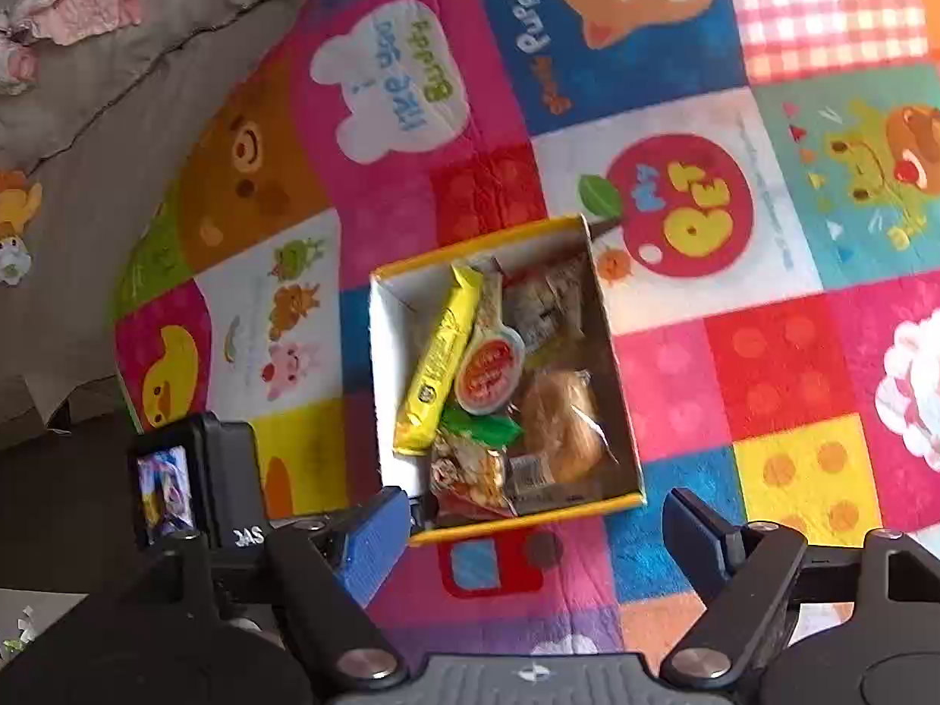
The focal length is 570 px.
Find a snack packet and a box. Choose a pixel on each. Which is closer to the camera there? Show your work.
Snack packet: at (419, 414), depth ≈ 37.2 cm
Box: at (410, 291), depth ≈ 41.3 cm
Compare the depths: 37.2 < 41.3
Answer: snack packet
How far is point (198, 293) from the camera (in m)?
0.547
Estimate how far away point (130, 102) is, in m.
0.866
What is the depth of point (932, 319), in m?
0.359
